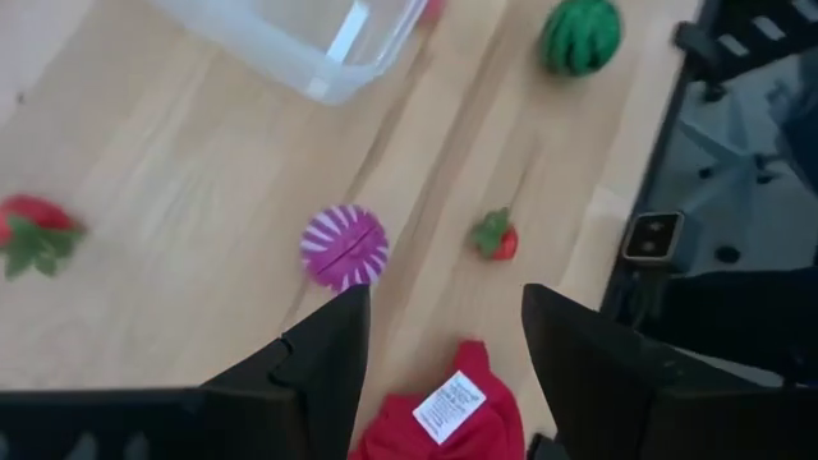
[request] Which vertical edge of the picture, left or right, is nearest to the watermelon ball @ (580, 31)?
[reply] right
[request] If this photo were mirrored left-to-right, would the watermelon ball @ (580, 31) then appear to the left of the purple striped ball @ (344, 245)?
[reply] yes
